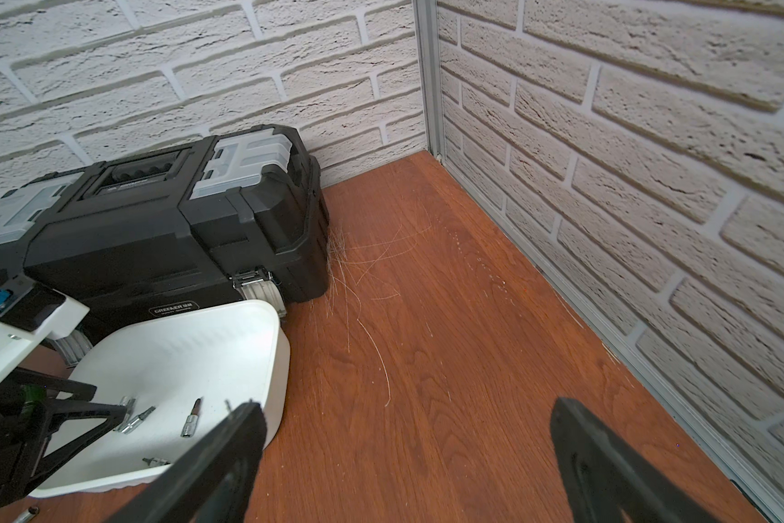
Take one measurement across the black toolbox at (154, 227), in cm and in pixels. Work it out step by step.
Physical size: about 21.8 cm
Opposite edges: (140, 154), (171, 314)
Size in pixels = sqrt((171 - 140)^2 + (314 - 154)^2) = 163 px
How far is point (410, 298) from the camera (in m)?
0.427
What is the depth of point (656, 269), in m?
0.307
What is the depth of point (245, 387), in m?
0.370
